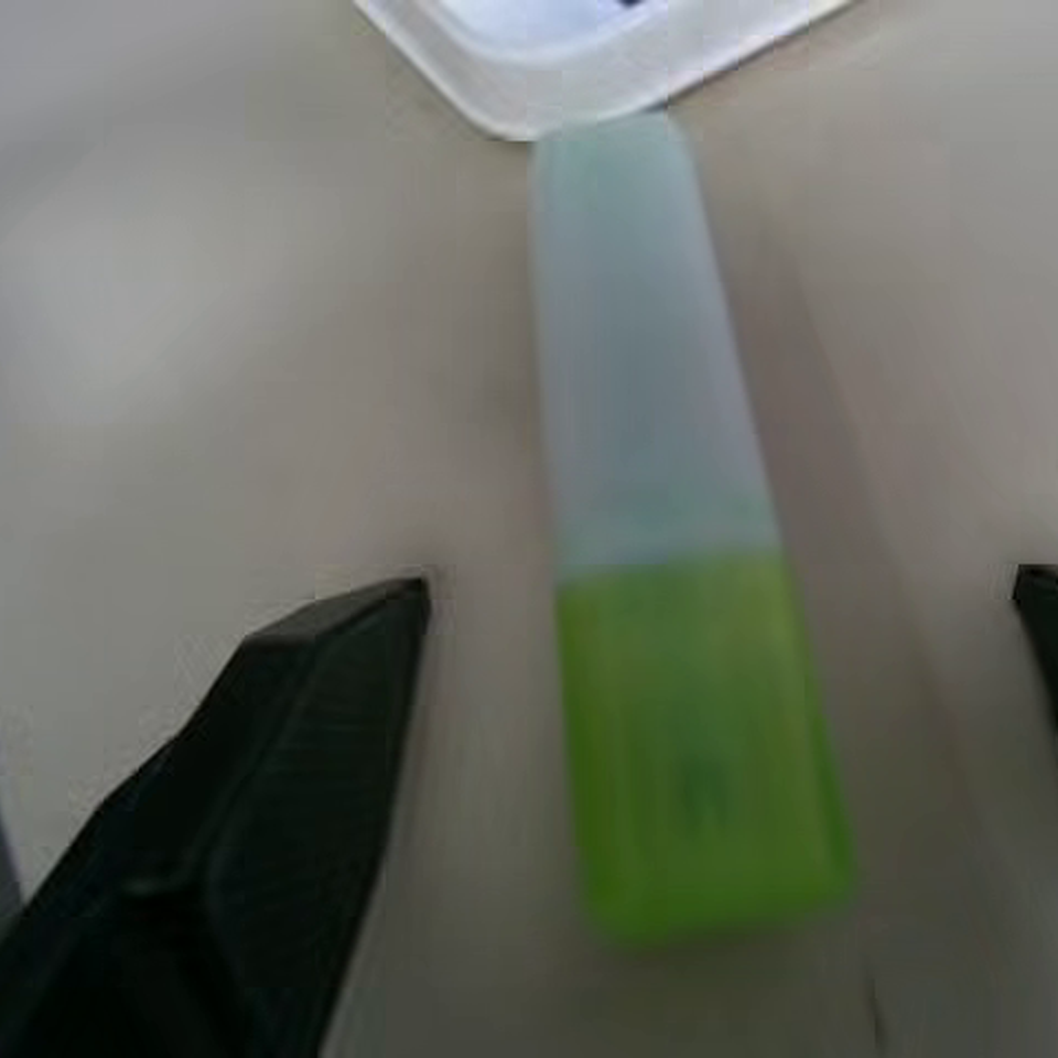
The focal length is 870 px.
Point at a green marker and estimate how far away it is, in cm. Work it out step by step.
Location: (662, 574)
Endpoints: (555, 547), (772, 505)
Size in pixels = √((772 - 555)² + (547 - 505)²) = 221 px
True size ≈ 2.5 cm
Depth = focal length × true size / size in pixels = 870 × 2.5 / 221 = 9.8 cm
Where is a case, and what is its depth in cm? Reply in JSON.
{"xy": [605, 56], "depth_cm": 13.1}
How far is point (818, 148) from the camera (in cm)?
13.6
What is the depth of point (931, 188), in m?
0.131
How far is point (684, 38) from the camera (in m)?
0.137
